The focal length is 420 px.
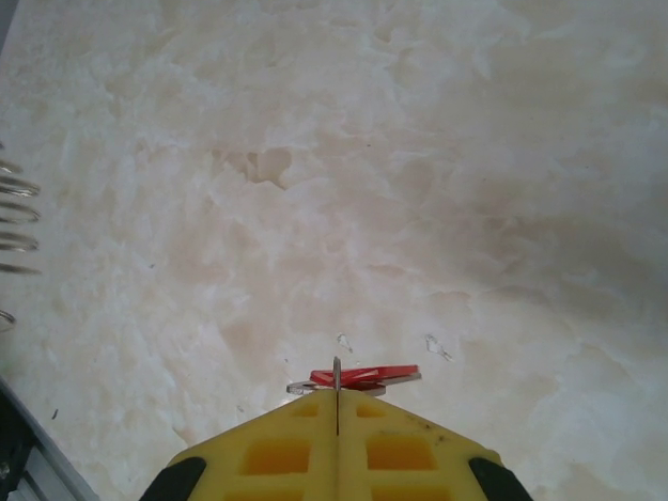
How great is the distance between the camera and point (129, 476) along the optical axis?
30.3 centimetres

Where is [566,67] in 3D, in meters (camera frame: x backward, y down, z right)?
(-0.201, -0.088, 0.113)

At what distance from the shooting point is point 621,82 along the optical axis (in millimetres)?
188

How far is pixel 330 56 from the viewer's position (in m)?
0.28

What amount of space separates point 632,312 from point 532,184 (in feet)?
0.23

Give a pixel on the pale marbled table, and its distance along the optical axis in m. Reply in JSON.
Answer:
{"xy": [422, 153], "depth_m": 0.231}

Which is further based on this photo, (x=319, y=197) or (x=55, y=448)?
(x=55, y=448)

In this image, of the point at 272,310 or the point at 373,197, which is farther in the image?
the point at 272,310

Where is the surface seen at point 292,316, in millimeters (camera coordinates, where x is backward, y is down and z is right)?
(-256, 40, -25)

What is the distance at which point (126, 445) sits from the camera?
0.31 metres

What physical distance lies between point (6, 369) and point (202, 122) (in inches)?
12.66

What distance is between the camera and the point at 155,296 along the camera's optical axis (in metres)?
0.32

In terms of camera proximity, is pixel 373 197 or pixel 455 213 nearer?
pixel 455 213

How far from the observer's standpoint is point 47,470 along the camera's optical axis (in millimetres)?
355

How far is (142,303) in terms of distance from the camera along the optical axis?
12.88 inches

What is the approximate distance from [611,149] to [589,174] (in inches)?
0.56

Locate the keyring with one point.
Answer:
[366, 376]

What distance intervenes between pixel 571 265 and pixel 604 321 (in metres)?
0.03

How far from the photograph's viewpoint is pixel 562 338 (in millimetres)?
183
